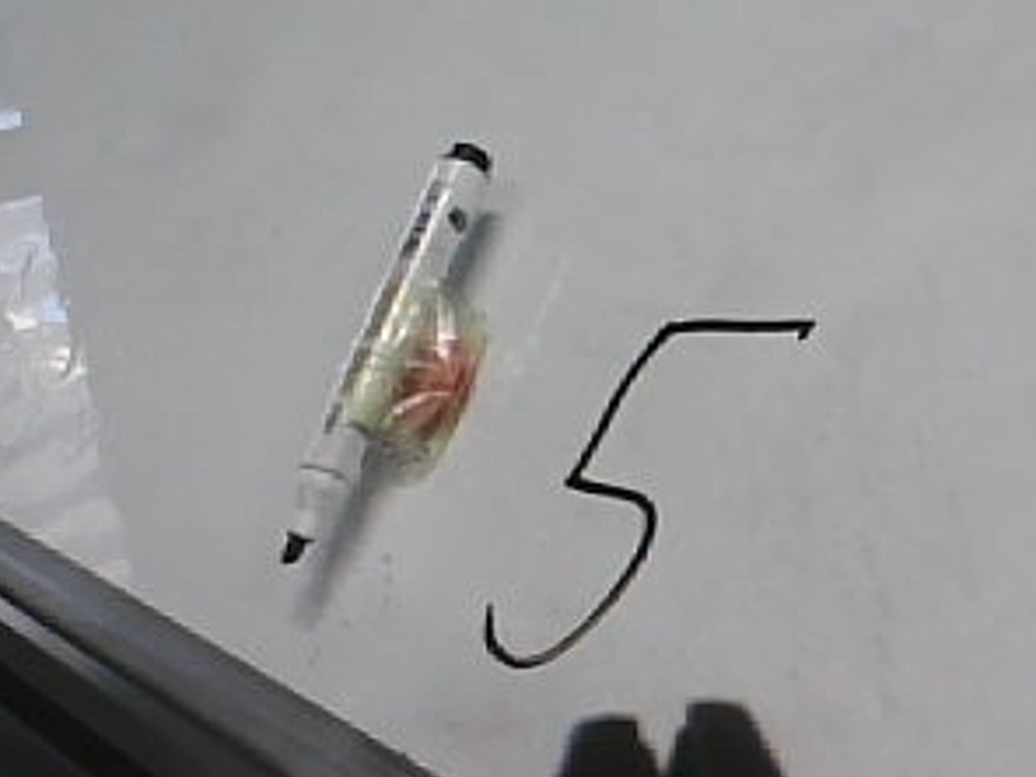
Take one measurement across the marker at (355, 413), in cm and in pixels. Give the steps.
Physical size ≈ 13.2 cm
Edges: (291, 560), (475, 144)
Size in pixels = √((475 - 291)² + (560 - 144)²) = 455 px
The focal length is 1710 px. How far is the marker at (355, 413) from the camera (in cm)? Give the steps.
Distance = focal length · physical size / size in pixels = 1710 · 13.2 / 455 = 49.6 cm
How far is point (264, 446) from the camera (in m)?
0.53
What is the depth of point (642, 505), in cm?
42.5
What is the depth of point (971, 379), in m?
0.39
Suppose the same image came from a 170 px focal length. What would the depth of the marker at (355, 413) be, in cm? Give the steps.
Distance = focal length · physical size / size in pixels = 170 · 13.2 / 455 = 4.9 cm
